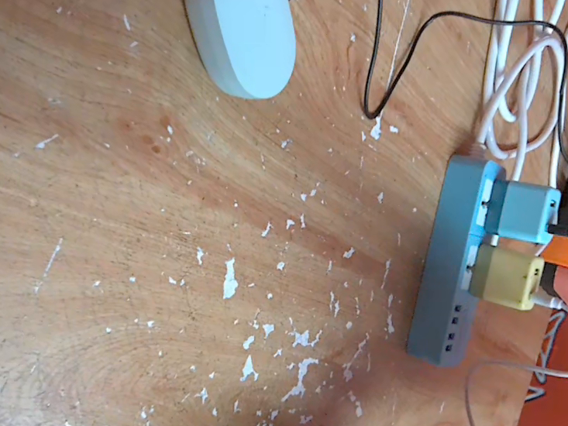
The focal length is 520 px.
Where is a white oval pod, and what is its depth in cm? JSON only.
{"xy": [243, 10], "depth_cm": 20.9}
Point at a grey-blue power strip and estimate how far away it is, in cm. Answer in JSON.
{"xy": [437, 285], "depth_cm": 41.7}
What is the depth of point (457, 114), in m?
0.411
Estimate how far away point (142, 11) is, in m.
0.204
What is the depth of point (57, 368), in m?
0.210
